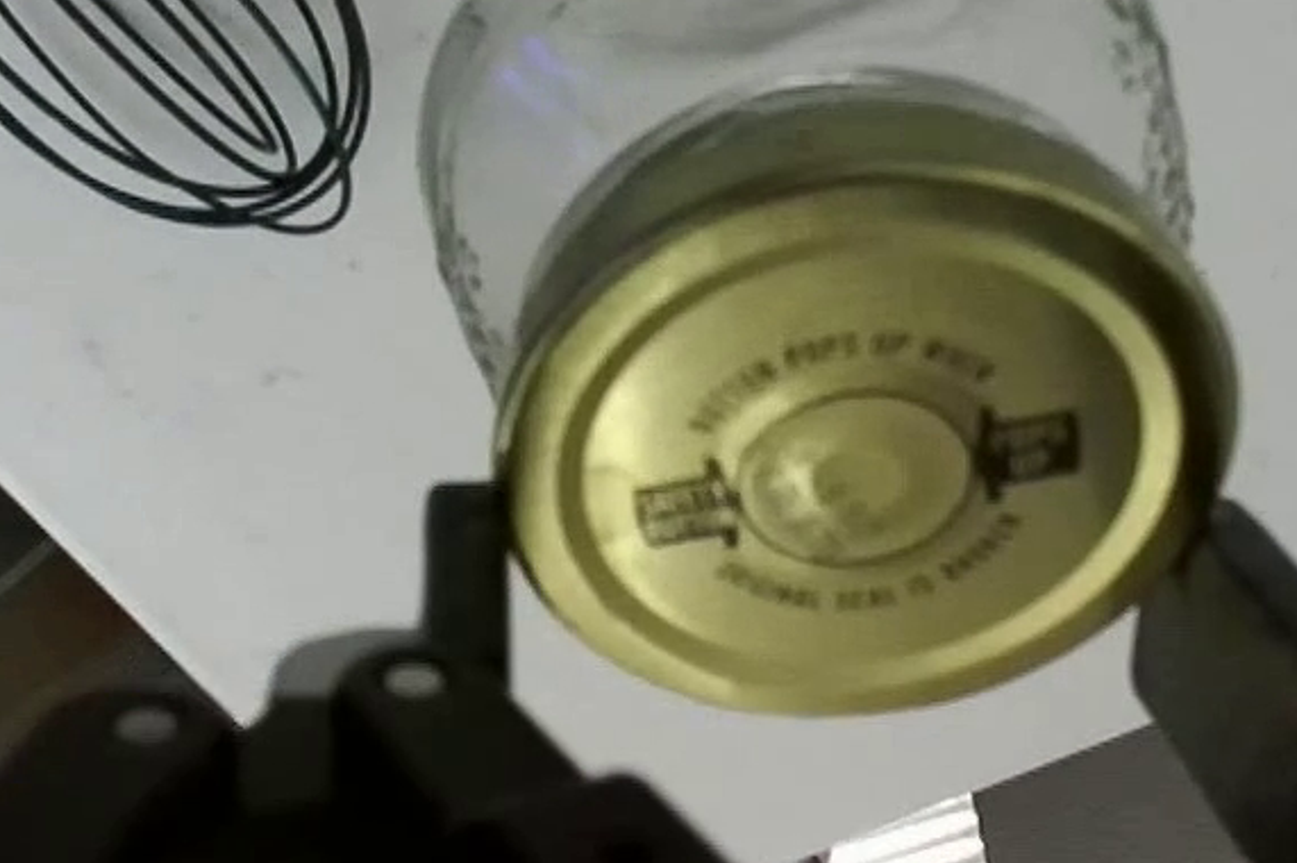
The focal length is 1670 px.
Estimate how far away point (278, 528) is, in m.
0.382
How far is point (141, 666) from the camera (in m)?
0.477
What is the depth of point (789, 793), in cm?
42.8
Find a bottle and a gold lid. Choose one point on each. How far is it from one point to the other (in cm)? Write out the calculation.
Bottle: at (807, 141), depth ≈ 14.6 cm
Gold lid: at (868, 414), depth ≈ 15.0 cm
Offset in the image plane ≈ 2.5 cm
Depth offset = 15.0 - 14.6 = 0.4 cm
Total distance = sqrt(offset in the image plane^2 + depth offset^2) = sqrt(2.5^2 + 0.4^2) = 2.5 cm
